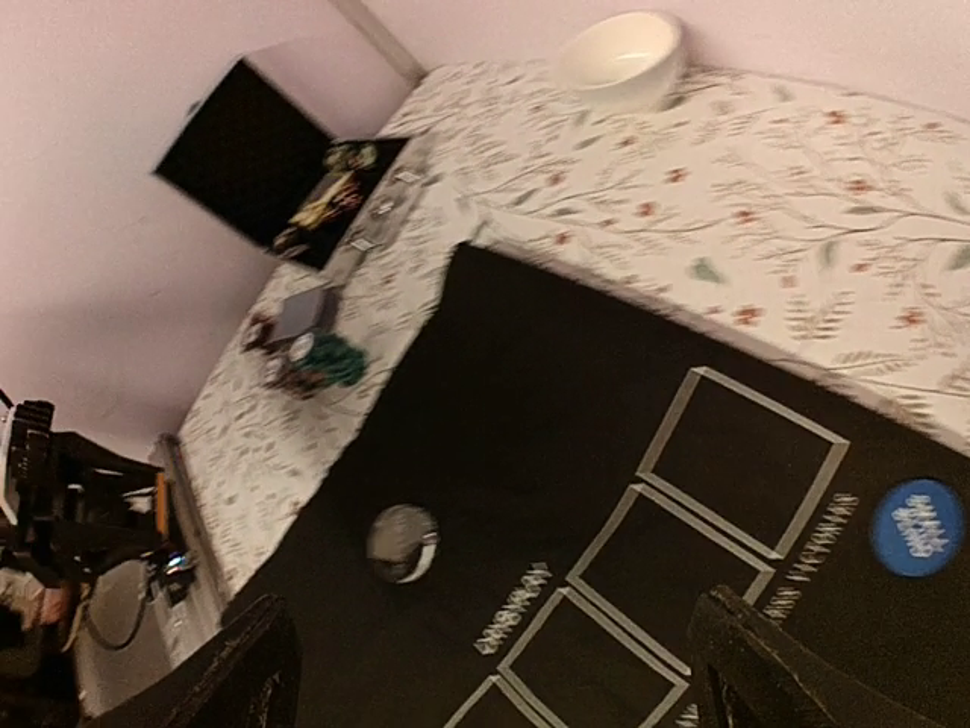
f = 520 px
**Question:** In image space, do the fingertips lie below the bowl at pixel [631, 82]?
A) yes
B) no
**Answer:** A)

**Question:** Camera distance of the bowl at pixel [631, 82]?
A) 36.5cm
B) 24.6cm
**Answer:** A)

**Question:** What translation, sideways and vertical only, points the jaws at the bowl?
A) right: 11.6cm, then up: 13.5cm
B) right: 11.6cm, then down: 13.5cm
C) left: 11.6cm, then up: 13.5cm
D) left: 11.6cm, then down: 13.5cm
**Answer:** A)

